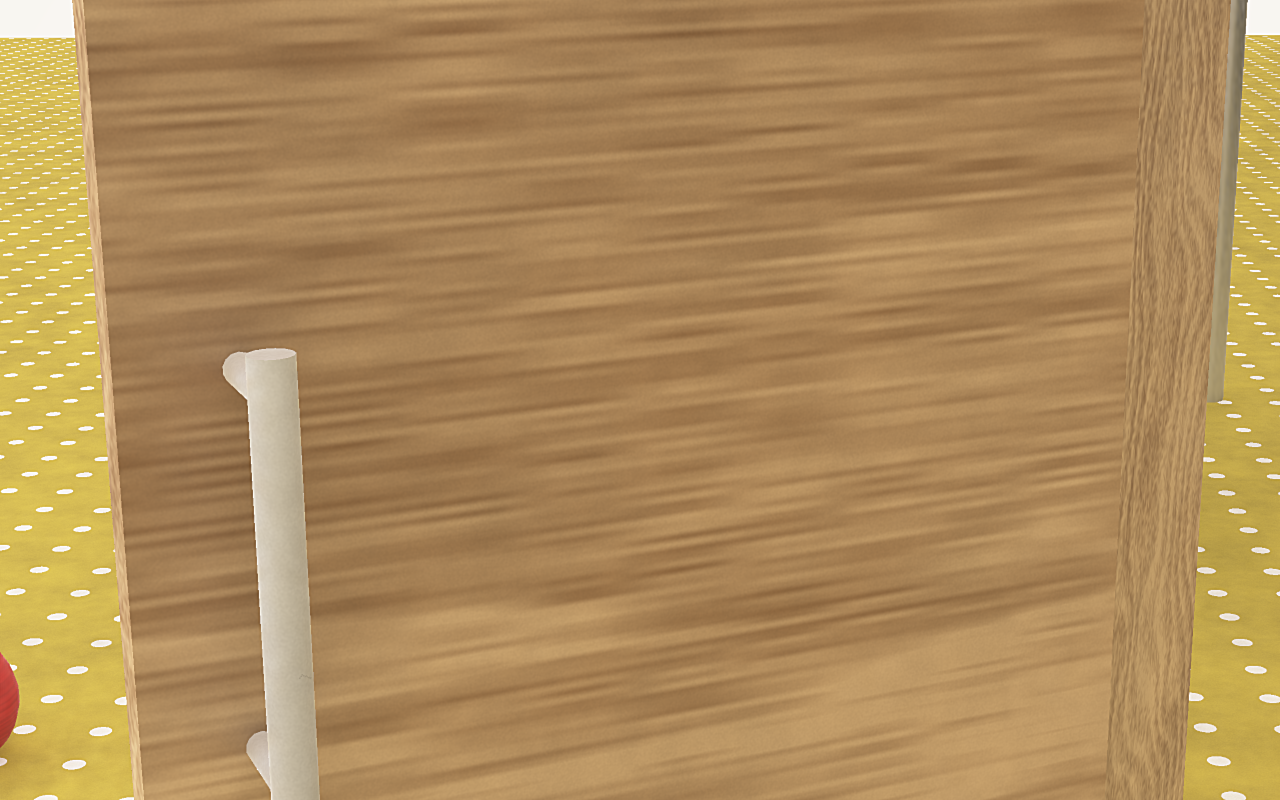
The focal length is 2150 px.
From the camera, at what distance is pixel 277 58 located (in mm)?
481

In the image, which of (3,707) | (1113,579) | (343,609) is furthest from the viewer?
(3,707)

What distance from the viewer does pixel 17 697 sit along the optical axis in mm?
1223

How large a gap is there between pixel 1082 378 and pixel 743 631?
0.390ft

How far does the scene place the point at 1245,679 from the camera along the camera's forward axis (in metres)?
1.332

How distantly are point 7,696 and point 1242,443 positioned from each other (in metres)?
1.080

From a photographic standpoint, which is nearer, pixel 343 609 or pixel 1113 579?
pixel 343 609

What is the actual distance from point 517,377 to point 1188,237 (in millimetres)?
274

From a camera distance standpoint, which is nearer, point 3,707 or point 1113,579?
point 1113,579

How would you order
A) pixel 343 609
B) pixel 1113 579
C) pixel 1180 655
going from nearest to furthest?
1. pixel 343 609
2. pixel 1113 579
3. pixel 1180 655

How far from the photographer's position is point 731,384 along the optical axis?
54.8cm

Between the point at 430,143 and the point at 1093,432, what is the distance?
0.697 feet

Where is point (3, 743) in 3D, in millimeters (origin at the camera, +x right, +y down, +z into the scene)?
(-361, 195, 1219)

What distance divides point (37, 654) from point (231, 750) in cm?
92.9

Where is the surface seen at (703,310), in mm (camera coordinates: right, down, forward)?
(16, -22, 539)

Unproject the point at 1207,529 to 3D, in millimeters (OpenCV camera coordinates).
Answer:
(426, 97, 1614)

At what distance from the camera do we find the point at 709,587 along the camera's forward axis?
55.9 centimetres

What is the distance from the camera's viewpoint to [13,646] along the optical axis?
140.7cm

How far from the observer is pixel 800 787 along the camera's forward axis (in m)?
0.586

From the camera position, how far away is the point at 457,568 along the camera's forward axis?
1.733ft

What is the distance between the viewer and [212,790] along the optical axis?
0.515m

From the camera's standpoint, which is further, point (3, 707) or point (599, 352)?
point (3, 707)

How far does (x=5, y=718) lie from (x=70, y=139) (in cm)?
265.9
